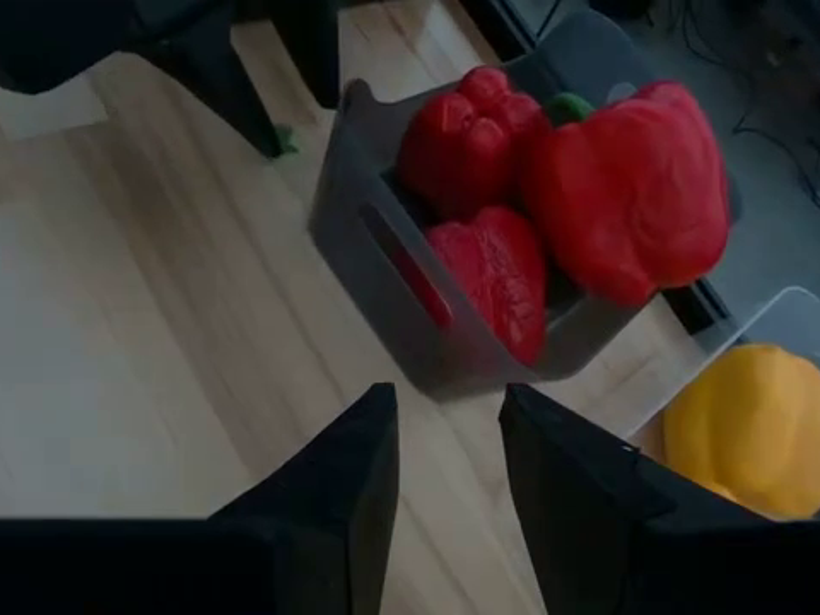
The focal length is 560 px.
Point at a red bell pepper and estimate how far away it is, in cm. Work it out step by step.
Location: (472, 128)
Opposite edges: (424, 199), (519, 93)
Apparent size = √((519 - 424)² + (199 - 93)²) = 142 px
True size ≈ 6.0 cm
Depth = focal length · true size / apparent size = 560 · 6.0 / 142 = 23.7 cm
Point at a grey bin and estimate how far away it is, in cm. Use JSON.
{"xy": [586, 62], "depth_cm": 30.7}
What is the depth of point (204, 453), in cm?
21.5
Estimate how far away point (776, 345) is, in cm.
27.5
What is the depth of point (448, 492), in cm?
24.9
